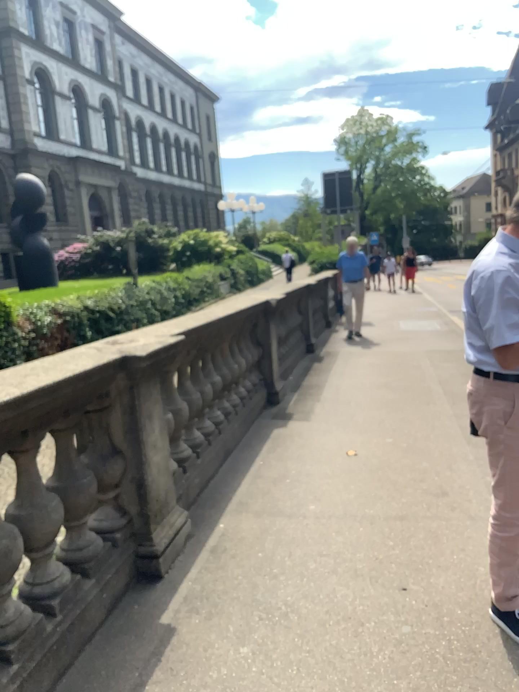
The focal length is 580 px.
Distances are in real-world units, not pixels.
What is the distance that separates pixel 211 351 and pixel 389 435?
1584 millimetres

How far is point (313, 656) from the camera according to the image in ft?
6.80

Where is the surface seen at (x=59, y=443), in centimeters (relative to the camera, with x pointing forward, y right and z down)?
(221, -76, 40)

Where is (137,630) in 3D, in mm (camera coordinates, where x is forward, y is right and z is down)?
(2238, -465, 1124)

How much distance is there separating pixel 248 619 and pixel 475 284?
1.55 meters

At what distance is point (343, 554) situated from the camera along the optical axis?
9.15 feet

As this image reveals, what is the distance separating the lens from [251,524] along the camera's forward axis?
10.2 feet

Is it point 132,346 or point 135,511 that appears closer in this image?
point 132,346

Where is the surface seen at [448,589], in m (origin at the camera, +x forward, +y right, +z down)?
(2.46, 0.81, 1.07)

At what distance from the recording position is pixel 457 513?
315cm

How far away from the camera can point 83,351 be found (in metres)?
2.22

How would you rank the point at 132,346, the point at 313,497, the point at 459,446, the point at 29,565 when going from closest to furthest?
the point at 29,565, the point at 132,346, the point at 313,497, the point at 459,446

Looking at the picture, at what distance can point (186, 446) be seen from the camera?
3.47 meters

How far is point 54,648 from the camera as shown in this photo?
1.94 m

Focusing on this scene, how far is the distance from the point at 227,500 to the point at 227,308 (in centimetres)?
136

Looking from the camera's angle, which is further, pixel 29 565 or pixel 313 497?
pixel 313 497

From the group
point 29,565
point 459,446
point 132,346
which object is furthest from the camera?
point 459,446

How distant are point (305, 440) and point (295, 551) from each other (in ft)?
5.58

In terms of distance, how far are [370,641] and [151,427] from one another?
4.13ft

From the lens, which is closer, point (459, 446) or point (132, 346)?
point (132, 346)

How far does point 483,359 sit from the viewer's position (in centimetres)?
204

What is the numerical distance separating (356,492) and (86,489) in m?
1.79

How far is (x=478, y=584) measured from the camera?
2496 millimetres
